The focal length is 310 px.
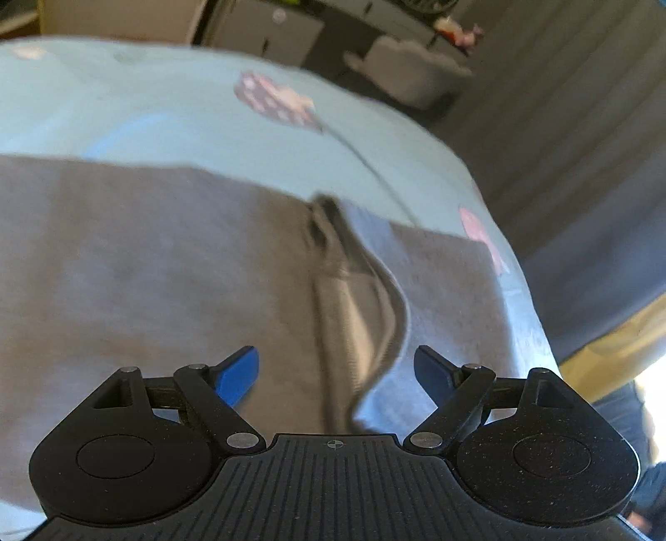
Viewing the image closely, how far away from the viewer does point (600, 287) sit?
2.735 feet

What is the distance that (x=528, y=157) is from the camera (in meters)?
1.056

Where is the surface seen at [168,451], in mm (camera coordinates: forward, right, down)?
(53, -36, 37)

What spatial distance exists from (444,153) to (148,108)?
591mm

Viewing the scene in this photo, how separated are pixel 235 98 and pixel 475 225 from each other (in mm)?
426

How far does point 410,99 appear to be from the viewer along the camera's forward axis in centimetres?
119.8

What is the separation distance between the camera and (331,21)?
1025mm

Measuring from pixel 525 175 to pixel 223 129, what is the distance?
4.006 feet

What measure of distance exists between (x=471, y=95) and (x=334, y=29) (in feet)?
2.352

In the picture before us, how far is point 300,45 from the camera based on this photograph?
1072 mm

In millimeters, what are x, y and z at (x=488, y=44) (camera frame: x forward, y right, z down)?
(1112, 763, -1174)

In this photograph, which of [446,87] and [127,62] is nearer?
[127,62]

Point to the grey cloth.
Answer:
(354, 300)

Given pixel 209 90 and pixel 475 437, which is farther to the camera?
pixel 209 90

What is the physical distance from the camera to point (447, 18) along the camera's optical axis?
47.69 inches

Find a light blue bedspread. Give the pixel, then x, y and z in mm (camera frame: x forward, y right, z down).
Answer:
[167, 108], at (258, -176, -176)

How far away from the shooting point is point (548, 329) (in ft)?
3.292

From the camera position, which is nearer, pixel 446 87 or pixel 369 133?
pixel 369 133

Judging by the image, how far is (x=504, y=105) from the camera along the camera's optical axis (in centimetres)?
111.2
